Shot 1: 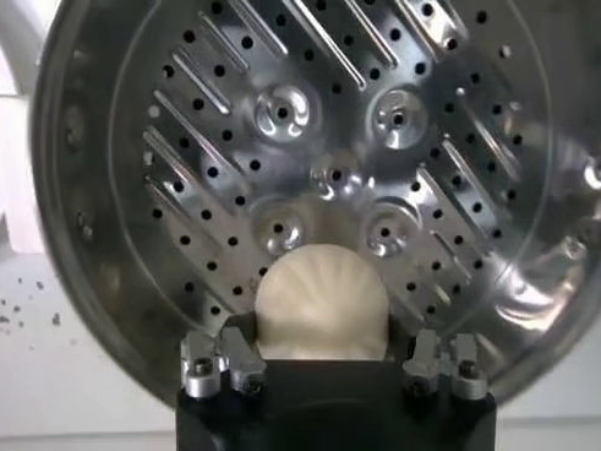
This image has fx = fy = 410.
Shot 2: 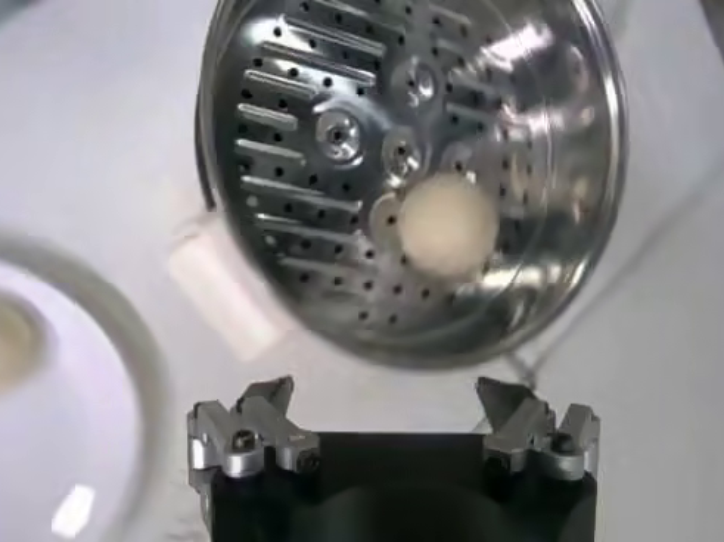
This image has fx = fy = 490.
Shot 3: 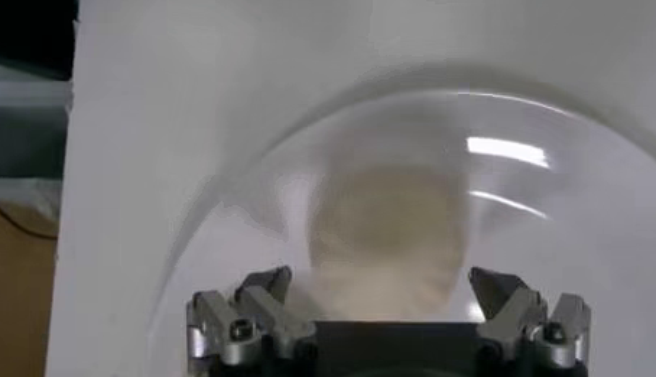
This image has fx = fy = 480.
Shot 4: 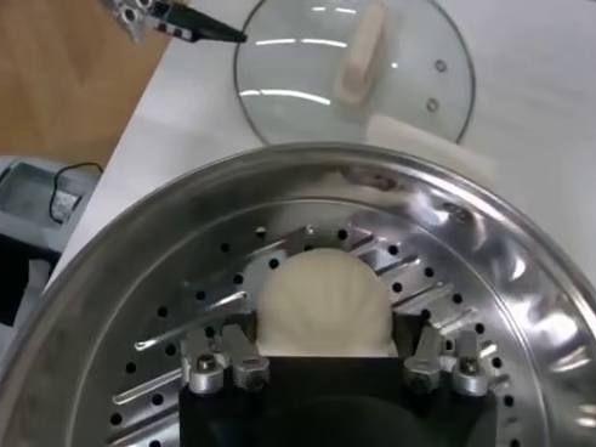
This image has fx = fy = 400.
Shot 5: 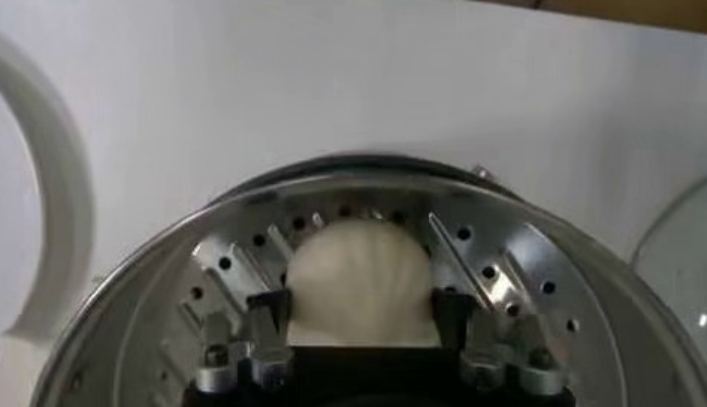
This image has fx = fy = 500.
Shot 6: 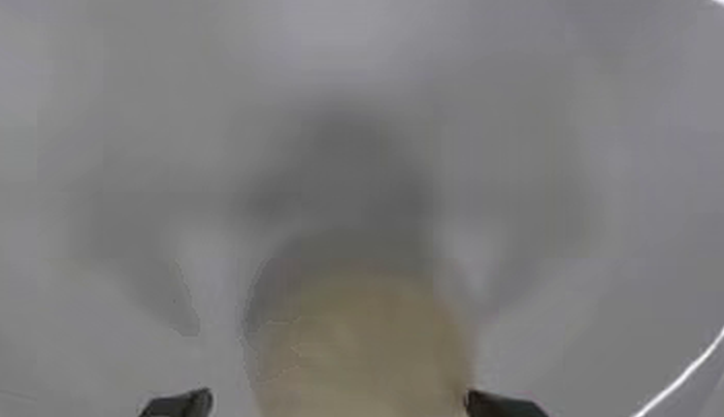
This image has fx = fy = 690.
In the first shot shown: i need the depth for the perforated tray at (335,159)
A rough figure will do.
Somewhere near 0.26 metres.
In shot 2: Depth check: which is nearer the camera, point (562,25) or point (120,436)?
Pretty sure it's point (562,25).
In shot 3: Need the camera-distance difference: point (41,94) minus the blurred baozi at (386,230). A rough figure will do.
Point (41,94) is 0.56 metres farther back.
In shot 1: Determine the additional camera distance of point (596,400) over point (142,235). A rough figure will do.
Point (596,400) is farther by 0.24 metres.
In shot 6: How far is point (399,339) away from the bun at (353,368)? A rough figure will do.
Close to 0.02 metres.
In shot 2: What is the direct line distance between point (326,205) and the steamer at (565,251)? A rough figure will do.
They're about 0.17 metres apart.
